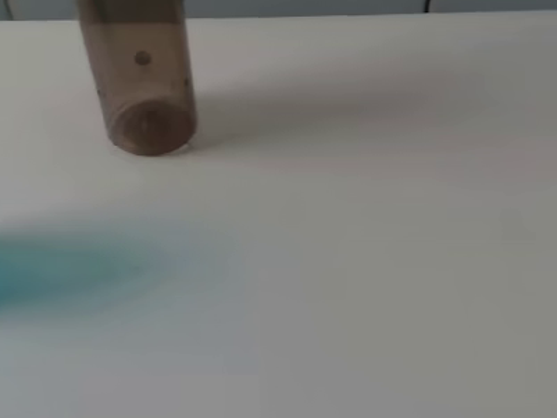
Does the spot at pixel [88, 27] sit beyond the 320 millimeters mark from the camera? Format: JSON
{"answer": true}
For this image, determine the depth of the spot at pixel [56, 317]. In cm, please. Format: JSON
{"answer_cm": 46.2}
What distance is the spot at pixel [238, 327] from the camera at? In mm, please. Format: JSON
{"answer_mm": 456}
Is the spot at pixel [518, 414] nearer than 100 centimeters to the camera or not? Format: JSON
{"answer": true}
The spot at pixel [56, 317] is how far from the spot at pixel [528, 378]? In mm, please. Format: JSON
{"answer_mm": 253}
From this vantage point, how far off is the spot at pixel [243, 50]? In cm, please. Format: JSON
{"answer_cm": 64.7}
